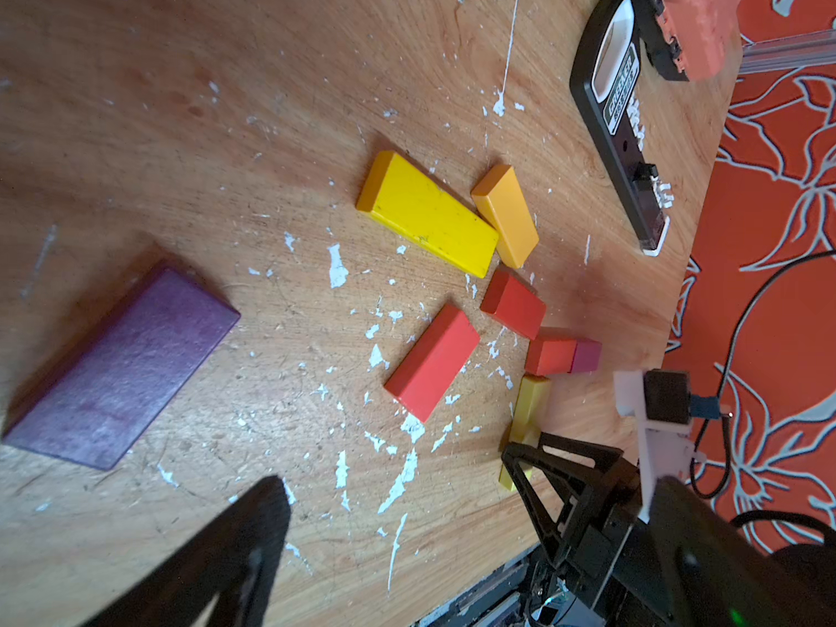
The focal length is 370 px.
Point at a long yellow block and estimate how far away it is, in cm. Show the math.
Position in the image: (403, 200)
Endpoints: (415, 242), (445, 191)
Size in pixels = √((445 − 415)² + (242 − 191)²) = 59 px
Physical size ≈ 3.0 cm
Depth = focal length × physical size ÷ size in pixels = 370 × 3.0 ÷ 59 = 18.8 cm
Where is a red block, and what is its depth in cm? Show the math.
Position in the image: (429, 369)
Endpoints: (403, 405), (467, 319)
Size in pixels = √((467 − 403)² + (405 − 319)²) = 107 px
Physical size ≈ 6.0 cm
Depth = focal length × physical size ÷ size in pixels = 370 × 6.0 ÷ 107 = 20.7 cm
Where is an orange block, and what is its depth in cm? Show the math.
Position in the image: (551, 350)
Endpoints: (545, 375), (556, 333)
Size in pixels = √((556 − 545)² + (375 − 333)²) = 43 px
Physical size ≈ 3.5 cm
Depth = focal length × physical size ÷ size in pixels = 370 × 3.5 ÷ 43 = 30.1 cm
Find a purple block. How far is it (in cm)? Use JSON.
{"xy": [107, 389], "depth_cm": 11.5}
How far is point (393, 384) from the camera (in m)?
0.209
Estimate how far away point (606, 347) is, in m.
0.439
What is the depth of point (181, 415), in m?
0.143
